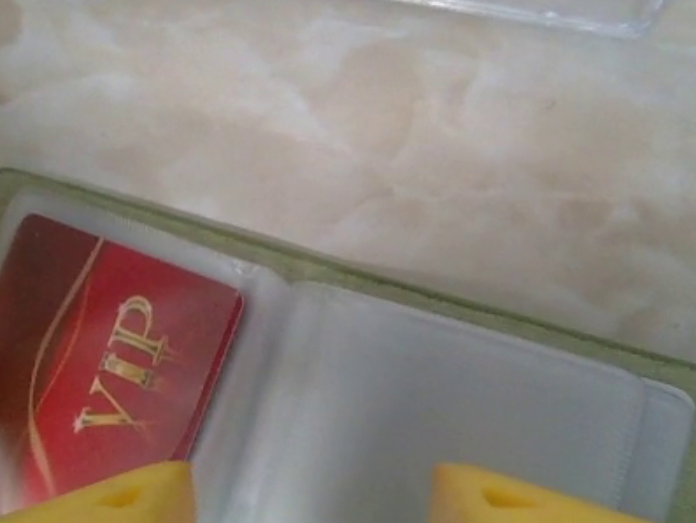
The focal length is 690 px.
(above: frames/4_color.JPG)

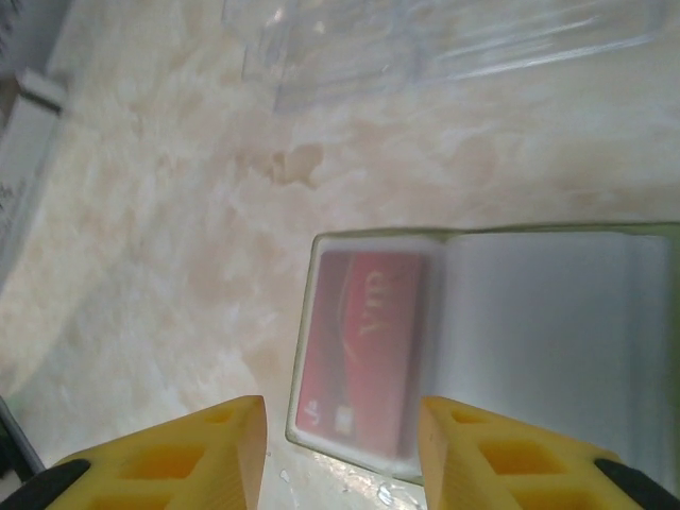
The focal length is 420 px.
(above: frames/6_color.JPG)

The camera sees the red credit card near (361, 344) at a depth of 18.6 centimetres.
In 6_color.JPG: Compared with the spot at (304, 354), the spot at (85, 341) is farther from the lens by 13.4 centimetres.
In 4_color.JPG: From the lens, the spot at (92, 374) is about 13.7 centimetres away.
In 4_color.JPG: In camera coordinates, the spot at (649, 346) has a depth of 13.5 centimetres.
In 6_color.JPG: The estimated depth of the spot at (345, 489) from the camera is 18.3 centimetres.
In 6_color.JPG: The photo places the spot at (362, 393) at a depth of 17.9 centimetres.
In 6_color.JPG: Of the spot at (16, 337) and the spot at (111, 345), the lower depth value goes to the spot at (111, 345).
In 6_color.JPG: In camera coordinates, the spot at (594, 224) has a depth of 15.6 centimetres.
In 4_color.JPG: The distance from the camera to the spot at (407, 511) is 13.5 centimetres.
